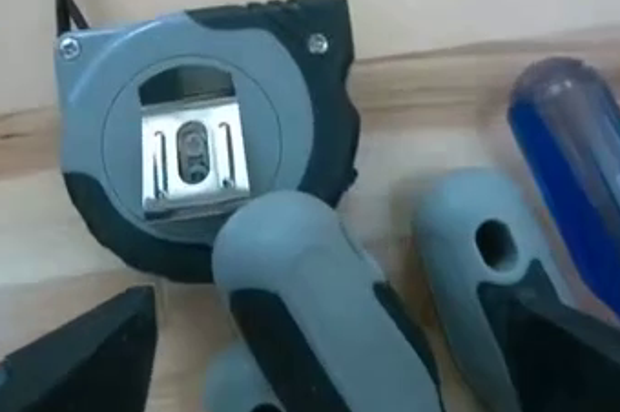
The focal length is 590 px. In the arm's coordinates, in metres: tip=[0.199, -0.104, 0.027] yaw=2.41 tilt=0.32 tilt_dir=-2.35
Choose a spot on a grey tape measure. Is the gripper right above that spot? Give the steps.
Grey tape measure: pixel (208, 148)
Where the gripper would land: (331, 310)
Error right in the picture ~ -0.024 m
Error up in the picture ~ 0.031 m
Picture right, in the arm's axes = (cos(yaw), sin(yaw)) = (cos(2.41), sin(2.41)) = (-0.744, 0.668)
Picture up, in the arm's axes = (-sin(yaw), cos(yaw)) = (-0.668, -0.744)
Move = error right * picture right + error up * picture up = -0.024 * (-0.744, 0.668) + 0.031 * (-0.668, -0.744) = (-0.003, -0.039) m
Goal = tip + move = (0.199, -0.104) + (-0.003, -0.039) = (0.196, -0.143) m
Length of the move = sqrt((-0.003)**2 + (-0.039)**2) = 0.039 m
Lined up (within 0.02 m)? 0.039 >= 0.02, so no
